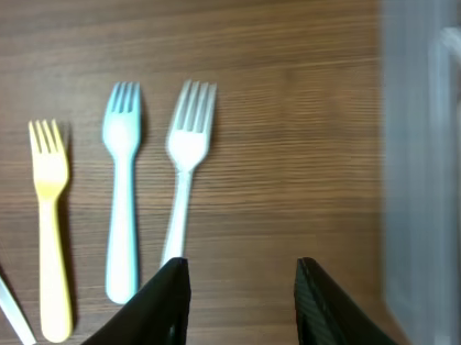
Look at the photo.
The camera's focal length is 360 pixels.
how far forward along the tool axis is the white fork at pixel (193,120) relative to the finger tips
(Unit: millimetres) 164 millimetres
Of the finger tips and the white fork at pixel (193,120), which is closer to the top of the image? the white fork at pixel (193,120)
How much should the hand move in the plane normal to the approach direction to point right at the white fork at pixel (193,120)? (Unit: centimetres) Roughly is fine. 4 centimetres to the left, then 2 centimetres down
